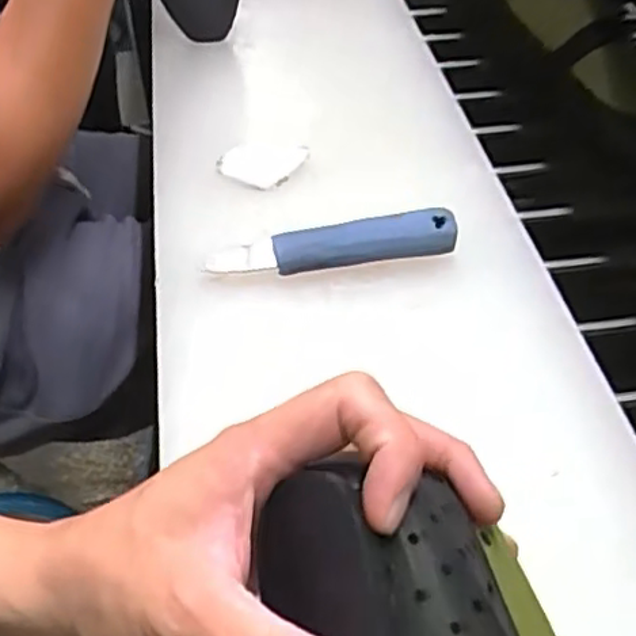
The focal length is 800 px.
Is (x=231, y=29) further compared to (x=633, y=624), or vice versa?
(x=231, y=29)

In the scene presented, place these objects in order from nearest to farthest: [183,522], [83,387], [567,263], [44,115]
[183,522] → [44,115] → [567,263] → [83,387]

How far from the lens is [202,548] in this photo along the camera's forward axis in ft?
0.836

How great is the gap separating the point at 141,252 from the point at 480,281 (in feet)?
1.113

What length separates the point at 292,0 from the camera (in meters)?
0.813

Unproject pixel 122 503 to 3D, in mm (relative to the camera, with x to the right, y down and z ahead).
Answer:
(-68, 65, 276)

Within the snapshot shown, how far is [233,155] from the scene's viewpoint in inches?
23.33

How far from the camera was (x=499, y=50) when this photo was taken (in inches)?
31.73

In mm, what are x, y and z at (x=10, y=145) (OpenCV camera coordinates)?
(-195, -109, 504)

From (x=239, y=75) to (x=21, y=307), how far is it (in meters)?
0.304

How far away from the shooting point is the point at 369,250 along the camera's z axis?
0.501m

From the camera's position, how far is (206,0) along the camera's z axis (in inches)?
29.79

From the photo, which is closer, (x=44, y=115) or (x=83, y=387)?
(x=44, y=115)

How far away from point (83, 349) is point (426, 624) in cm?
46.5

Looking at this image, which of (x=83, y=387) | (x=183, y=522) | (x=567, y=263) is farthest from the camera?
(x=83, y=387)

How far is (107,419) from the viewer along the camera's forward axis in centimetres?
70.7

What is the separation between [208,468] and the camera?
0.274m

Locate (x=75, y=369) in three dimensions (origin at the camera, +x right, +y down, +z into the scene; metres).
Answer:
(-0.200, 0.042, 0.650)

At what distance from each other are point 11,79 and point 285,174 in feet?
0.624

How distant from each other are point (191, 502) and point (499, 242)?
1.019ft

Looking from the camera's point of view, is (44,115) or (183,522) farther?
(44,115)

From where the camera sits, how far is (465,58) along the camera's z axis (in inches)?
32.39
